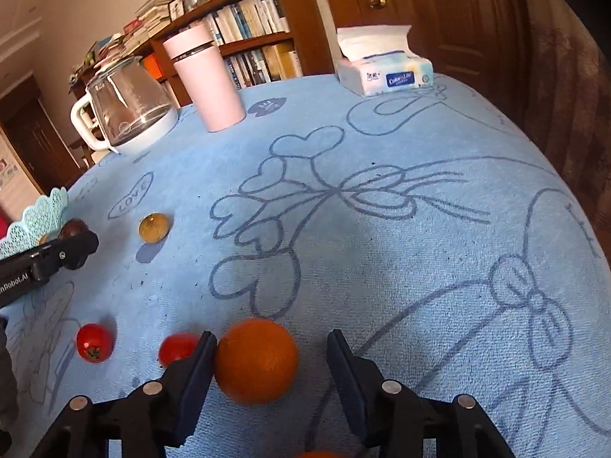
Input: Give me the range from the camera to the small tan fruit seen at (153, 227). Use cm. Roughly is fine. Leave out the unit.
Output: 20
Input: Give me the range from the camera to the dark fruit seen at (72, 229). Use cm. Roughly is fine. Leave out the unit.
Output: 17
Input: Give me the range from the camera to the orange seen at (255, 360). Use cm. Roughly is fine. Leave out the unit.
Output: 10
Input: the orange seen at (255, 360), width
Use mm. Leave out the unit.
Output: 35
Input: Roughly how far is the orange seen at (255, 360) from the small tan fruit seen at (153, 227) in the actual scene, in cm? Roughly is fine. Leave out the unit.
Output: 16
